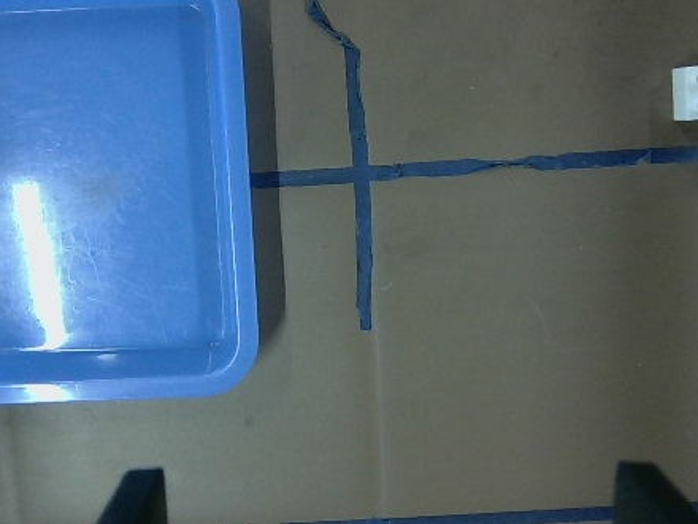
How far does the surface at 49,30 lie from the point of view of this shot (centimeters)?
About 43.9 centimeters.

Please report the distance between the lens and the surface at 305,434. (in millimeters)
Its depth is about 498 millimeters.

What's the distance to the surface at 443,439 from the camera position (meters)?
Depth: 0.500 meters.

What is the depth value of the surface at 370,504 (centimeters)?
51.0 centimeters.

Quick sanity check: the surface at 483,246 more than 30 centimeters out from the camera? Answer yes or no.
Yes.

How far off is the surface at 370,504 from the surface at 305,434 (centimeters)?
Approximately 6.7 centimeters.

